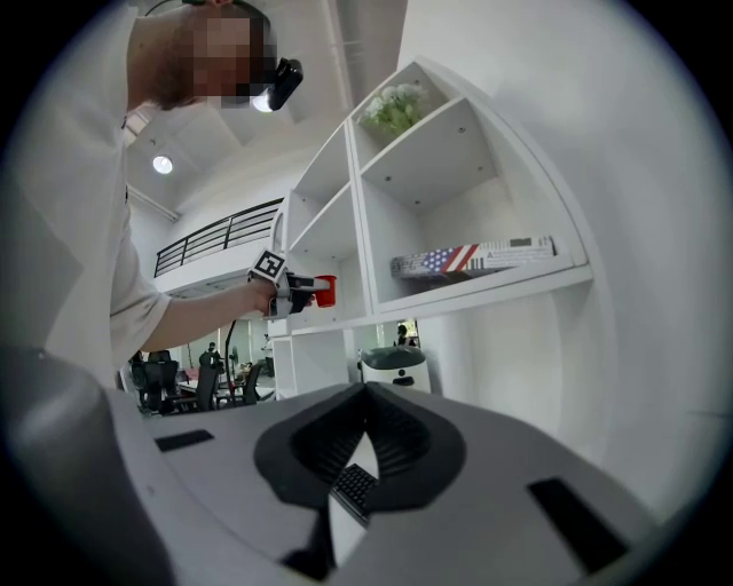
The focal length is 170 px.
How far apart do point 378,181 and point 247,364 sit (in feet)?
21.266

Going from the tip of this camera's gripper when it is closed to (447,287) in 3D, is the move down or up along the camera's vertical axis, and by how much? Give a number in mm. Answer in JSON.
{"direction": "up", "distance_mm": 61}

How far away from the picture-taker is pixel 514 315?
452 mm

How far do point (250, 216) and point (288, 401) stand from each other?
12.126ft

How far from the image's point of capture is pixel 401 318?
0.246 metres

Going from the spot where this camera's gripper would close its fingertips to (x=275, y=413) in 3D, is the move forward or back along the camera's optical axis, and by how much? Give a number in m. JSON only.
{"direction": "back", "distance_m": 0.044}

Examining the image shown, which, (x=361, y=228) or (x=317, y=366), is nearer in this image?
(x=361, y=228)

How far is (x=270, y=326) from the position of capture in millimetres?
725

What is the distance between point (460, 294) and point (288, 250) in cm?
63.1

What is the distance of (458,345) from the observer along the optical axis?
91.1 cm

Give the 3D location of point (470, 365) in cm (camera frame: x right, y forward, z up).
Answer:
(52.5, 77.5, -36.7)

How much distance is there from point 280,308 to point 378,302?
235 millimetres

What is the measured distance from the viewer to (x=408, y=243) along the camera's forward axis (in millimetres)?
404

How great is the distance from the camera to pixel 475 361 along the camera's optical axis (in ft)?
2.359

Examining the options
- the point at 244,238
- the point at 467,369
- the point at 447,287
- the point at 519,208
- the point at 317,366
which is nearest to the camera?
the point at 447,287

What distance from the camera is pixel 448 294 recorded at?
197 millimetres

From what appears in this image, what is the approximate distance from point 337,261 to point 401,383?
0.986 m

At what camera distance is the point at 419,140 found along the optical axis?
0.839 feet

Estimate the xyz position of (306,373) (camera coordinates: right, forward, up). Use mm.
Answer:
(-220, 564, -283)

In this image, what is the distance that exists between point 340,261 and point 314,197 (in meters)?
0.344

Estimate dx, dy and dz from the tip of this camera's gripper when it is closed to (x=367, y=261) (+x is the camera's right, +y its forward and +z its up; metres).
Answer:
(0.005, 0.199, 0.112)

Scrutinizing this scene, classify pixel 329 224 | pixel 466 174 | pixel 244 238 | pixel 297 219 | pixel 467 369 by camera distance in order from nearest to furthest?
pixel 466 174
pixel 329 224
pixel 297 219
pixel 467 369
pixel 244 238

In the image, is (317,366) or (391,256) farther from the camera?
(317,366)

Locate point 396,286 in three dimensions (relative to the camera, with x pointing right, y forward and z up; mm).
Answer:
(55, 326, 15)

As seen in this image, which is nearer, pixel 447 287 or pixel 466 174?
pixel 447 287

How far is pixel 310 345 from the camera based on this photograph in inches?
23.82

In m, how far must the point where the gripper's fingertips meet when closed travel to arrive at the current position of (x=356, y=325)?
0.210
